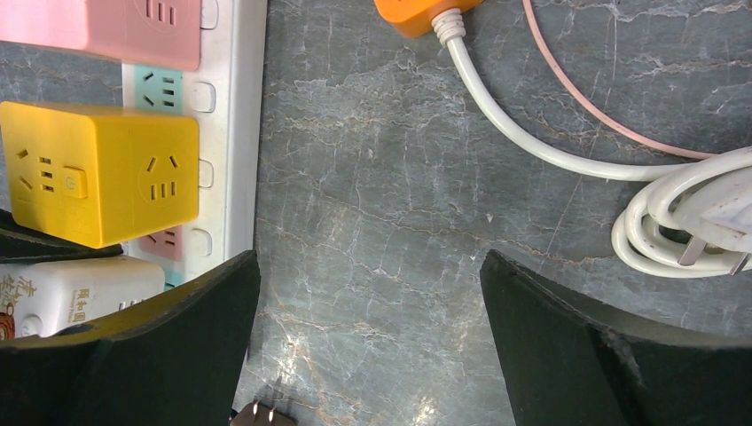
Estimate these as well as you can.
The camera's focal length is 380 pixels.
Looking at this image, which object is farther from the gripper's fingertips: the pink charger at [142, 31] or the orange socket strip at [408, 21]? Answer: The pink charger.
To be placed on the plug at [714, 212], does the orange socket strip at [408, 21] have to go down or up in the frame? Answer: Down.
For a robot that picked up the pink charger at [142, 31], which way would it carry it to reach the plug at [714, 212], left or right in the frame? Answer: Right.
